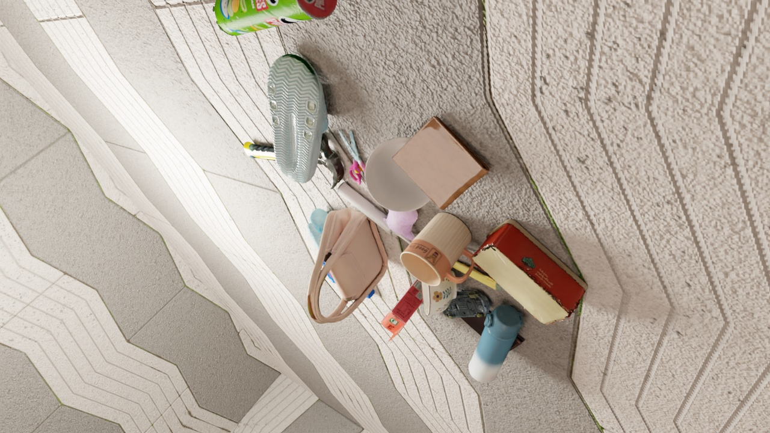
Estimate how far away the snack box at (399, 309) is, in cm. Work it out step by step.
Edges: (421, 283), (383, 327)
Actual size parallel to the image plane ≈ 13.1 cm
Size in pixels = √((421 - 383)² + (327 - 283)²) = 58 px
Focal length ≈ 550 px
Depth = focal length × actual size / size in pixels = 550 × 13.1 / 58 = 124.2 cm
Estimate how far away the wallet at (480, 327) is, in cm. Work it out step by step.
Edges: (463, 318), (520, 345)
Actual size parallel to the image plane ≈ 13.2 cm
Size in pixels = √((520 - 463)² + (345 - 318)²) = 63 px
Depth = focal length × actual size / size in pixels = 550 × 13.2 / 63 = 115.2 cm
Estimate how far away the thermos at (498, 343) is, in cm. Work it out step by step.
Edges: (512, 305), (474, 379)
Actual size parallel to the image plane ≈ 16.7 cm
Size in pixels = √((512 - 474)² + (379 - 305)²) = 83 px
Depth = focal length × actual size / size in pixels = 550 × 16.7 / 83 = 110.7 cm
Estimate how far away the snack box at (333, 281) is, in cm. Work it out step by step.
Edges: (323, 265), (375, 293)
Actual size parallel to the image plane ≈ 15.9 cm
Size in pixels = √((375 - 323)² + (293 - 265)²) = 59 px
Depth = focal length × actual size / size in pixels = 550 × 15.9 / 59 = 148.2 cm
